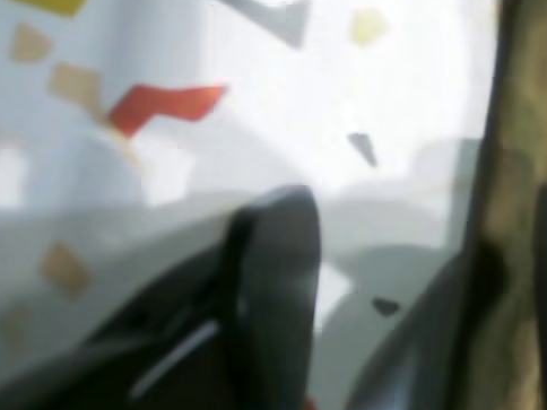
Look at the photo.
point (219, 352) distance to camera	0.09 m.
real distance point (192, 174) to point (15, 189)	0.03 m.
point (192, 174) camera depth	0.13 m.
point (183, 99) distance from lens	0.13 m.
point (255, 166) depth estimate	0.13 m.
camera depth of point (15, 189)	0.13 m.
point (124, 208) distance to camera	0.13 m.
point (146, 106) to point (255, 166) straight line	0.02 m.
